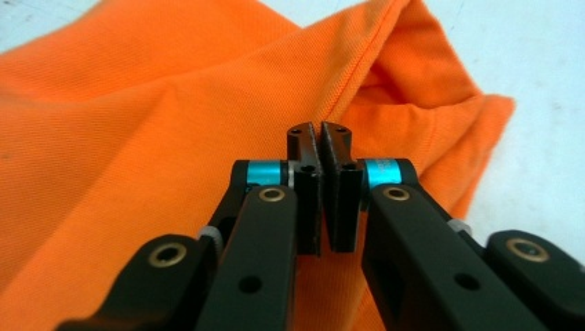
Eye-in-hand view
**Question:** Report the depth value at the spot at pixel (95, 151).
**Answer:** 0.141 m.

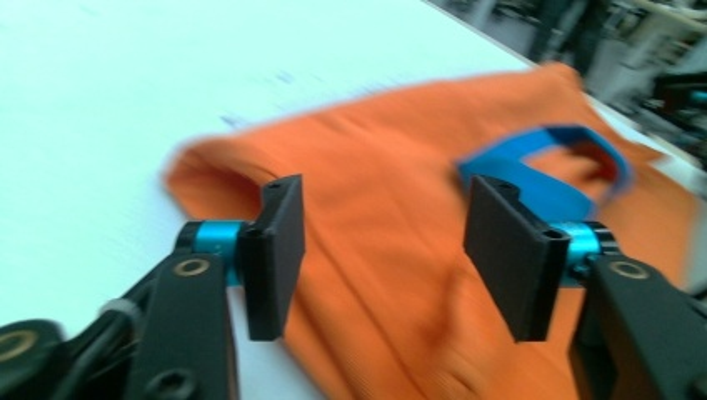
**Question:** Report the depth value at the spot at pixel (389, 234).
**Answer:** 0.189 m.

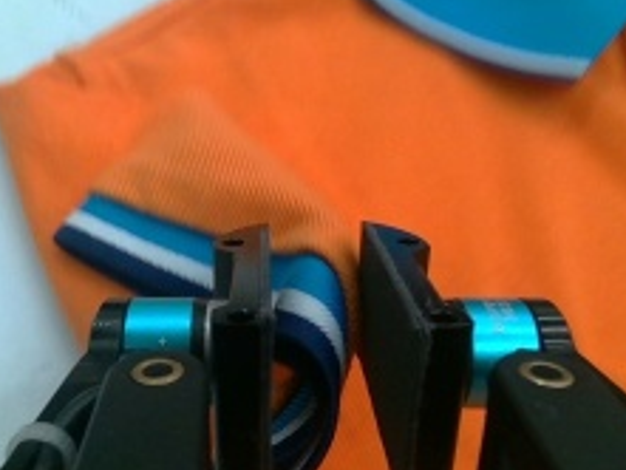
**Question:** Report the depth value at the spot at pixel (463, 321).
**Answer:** 0.082 m.

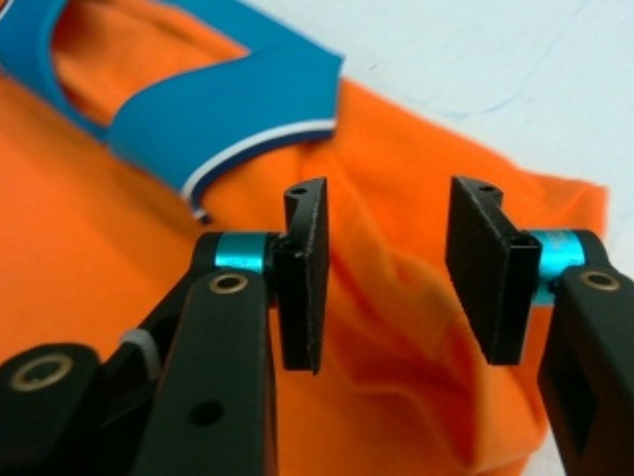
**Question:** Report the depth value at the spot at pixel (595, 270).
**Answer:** 0.071 m.

